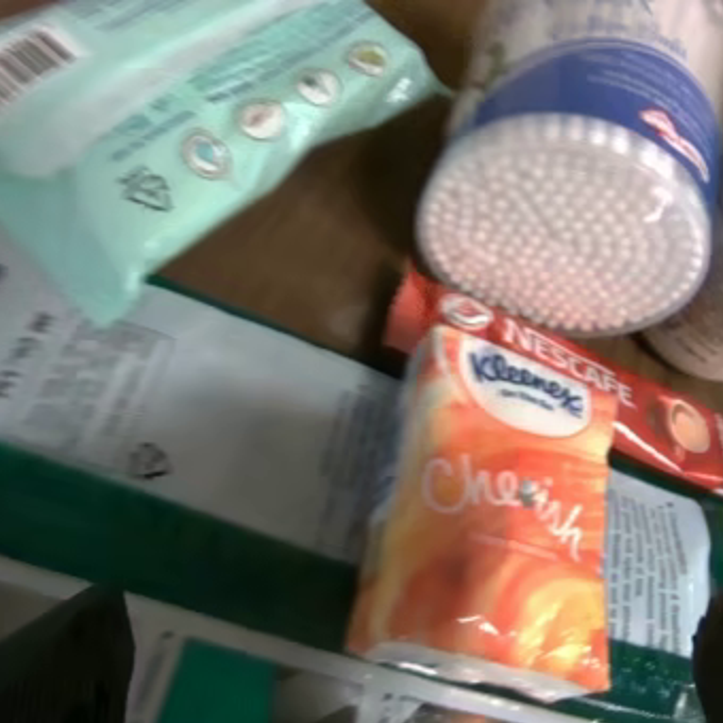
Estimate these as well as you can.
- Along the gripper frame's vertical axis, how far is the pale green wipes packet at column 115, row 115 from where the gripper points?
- up 5.8 centimetres
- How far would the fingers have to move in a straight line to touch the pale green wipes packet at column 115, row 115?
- about 13.6 centimetres
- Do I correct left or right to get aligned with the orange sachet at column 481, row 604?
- right
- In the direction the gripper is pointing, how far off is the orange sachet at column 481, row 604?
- about 3.0 centimetres
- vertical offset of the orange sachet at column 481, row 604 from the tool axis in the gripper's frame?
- down 2.5 centimetres
